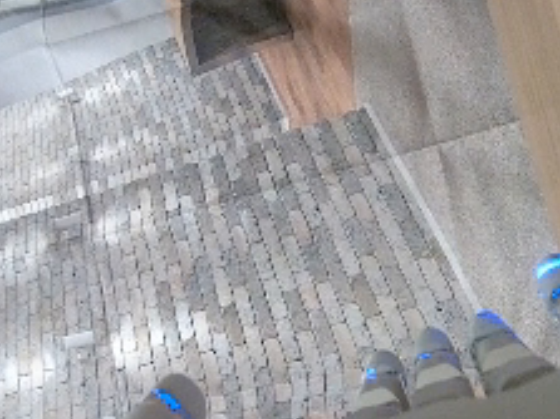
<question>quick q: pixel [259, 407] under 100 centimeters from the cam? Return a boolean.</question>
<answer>true</answer>
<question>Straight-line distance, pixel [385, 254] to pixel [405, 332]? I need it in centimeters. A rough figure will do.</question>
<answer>About 7 centimeters, straight-line.</answer>
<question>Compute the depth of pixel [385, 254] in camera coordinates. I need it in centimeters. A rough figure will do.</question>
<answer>It's roughly 56 centimeters from the lens.</answer>
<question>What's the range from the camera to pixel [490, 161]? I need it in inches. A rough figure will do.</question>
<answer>Close to 21 inches.</answer>
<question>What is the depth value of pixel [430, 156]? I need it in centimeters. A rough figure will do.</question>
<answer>55 centimeters, roughly.</answer>
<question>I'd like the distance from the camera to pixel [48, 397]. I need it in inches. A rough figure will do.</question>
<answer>It's about 26 inches away.</answer>
